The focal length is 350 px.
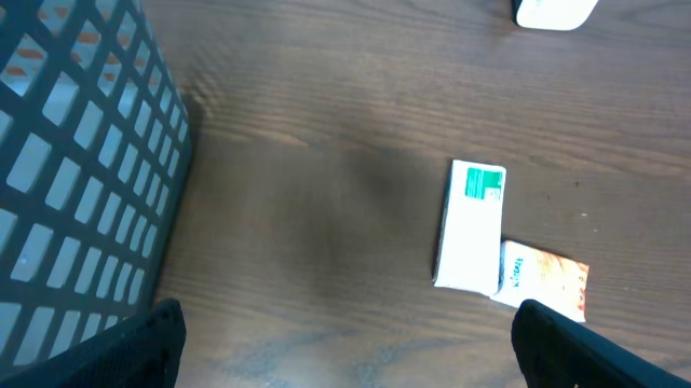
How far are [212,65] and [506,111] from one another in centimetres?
34.9

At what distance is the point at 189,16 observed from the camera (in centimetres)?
44.5

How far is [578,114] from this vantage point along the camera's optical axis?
40.1cm

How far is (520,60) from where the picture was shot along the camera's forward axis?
0.430m

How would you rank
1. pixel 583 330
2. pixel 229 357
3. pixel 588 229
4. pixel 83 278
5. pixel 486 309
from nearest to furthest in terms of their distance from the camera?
pixel 583 330 → pixel 83 278 → pixel 229 357 → pixel 486 309 → pixel 588 229

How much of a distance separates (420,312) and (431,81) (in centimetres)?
26.2

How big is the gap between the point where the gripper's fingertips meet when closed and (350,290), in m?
0.228

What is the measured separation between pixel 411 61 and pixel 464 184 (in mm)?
182

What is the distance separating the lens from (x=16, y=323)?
160 mm

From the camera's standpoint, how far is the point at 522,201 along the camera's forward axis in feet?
1.170

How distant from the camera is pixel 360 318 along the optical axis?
0.308 meters

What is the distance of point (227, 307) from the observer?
307 millimetres

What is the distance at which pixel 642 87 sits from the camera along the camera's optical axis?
1.377 feet

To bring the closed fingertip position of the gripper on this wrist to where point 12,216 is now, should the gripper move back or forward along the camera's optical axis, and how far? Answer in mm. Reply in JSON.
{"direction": "forward", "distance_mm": 56}

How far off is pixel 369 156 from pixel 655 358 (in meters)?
0.313

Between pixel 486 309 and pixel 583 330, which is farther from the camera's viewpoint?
pixel 486 309

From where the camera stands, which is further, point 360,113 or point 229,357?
point 360,113

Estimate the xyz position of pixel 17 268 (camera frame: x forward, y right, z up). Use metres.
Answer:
(0.157, -0.149, -0.034)

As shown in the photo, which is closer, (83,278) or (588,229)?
(83,278)

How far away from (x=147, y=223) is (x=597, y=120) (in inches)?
18.73

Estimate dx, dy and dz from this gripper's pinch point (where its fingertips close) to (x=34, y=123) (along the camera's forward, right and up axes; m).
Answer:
(0.061, -0.140, 0.066)

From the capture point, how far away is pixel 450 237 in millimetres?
312

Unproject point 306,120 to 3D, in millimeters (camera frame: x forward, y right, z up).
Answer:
(387, -46, 82)

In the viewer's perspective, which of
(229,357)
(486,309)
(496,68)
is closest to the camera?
(229,357)

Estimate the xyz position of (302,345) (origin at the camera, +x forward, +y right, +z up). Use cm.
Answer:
(29.7, -3.8, -12.8)

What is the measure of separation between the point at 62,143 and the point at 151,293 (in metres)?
0.174

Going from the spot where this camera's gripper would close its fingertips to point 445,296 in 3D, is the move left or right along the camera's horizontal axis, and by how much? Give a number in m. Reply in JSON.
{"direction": "right", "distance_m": 0.090}
